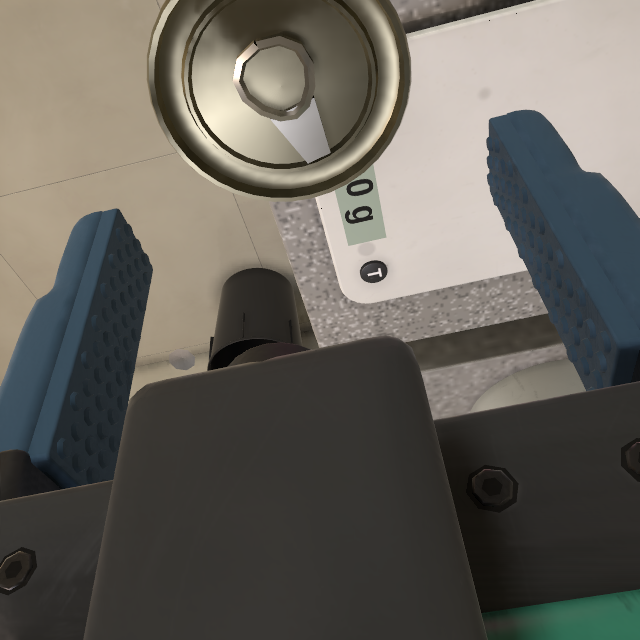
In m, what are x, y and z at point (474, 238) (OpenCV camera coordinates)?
(0.097, -0.051, 0.367)

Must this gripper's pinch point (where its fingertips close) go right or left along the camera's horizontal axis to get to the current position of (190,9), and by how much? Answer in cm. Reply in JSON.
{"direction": "left", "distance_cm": 2.3}

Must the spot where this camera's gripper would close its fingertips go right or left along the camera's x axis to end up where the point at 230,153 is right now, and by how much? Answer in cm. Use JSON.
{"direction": "left", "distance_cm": 1.8}

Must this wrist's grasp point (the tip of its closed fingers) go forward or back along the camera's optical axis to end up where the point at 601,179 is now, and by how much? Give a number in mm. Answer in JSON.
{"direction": "back", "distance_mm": 31}

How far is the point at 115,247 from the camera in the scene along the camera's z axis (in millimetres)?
117

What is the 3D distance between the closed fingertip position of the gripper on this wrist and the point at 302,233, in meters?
0.25

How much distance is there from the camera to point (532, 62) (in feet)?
0.95

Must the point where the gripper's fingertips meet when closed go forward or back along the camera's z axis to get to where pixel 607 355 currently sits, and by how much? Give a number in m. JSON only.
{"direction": "back", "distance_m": 0.048}

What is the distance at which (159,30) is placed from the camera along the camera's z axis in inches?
4.59

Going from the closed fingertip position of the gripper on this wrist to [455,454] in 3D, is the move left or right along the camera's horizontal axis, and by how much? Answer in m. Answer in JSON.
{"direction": "right", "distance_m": 0.016}

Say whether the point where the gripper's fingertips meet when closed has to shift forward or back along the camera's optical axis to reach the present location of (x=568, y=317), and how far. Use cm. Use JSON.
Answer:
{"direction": "back", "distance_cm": 3.5}

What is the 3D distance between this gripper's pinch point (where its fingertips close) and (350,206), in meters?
0.22

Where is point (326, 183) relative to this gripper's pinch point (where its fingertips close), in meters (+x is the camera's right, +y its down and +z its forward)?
(0.004, -0.008, 0.022)

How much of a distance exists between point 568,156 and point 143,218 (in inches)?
54.75

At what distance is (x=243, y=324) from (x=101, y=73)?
592 mm

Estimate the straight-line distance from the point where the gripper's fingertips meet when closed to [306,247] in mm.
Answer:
261

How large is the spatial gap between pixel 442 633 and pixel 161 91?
0.12m

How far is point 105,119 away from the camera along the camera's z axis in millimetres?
1214

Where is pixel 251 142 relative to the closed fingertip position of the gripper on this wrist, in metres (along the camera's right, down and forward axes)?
(-0.013, -0.016, 0.014)

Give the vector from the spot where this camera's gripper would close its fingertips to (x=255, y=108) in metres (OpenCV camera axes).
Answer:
(-0.012, -0.021, 0.005)
